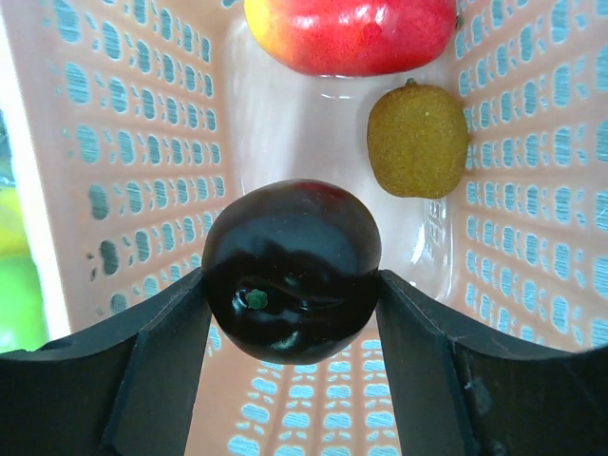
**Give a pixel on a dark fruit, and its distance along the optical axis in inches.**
(284, 247), 4.6 in

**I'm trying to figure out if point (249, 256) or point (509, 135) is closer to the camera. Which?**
point (249, 256)

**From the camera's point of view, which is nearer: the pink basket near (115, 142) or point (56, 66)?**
point (56, 66)

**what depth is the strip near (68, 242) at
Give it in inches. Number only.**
No strip visible.

